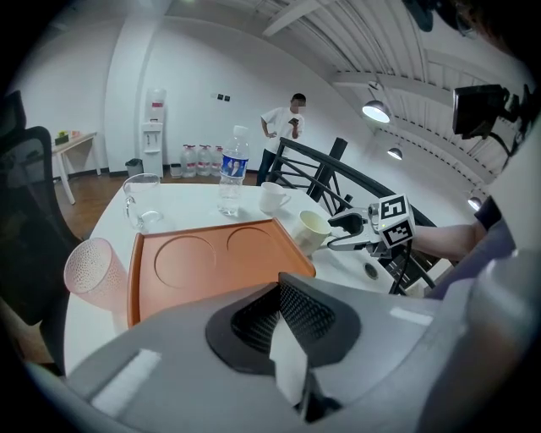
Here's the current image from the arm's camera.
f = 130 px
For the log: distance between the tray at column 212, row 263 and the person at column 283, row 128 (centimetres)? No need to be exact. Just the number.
183
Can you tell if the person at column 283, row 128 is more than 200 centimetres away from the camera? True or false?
false
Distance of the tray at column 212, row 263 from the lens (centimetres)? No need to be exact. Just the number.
16
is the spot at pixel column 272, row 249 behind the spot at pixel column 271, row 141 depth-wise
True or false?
false
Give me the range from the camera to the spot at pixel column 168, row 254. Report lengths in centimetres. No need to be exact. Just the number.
14
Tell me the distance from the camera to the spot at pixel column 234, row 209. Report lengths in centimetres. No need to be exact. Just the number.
35
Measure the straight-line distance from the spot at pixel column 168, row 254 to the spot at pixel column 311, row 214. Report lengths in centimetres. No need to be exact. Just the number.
31
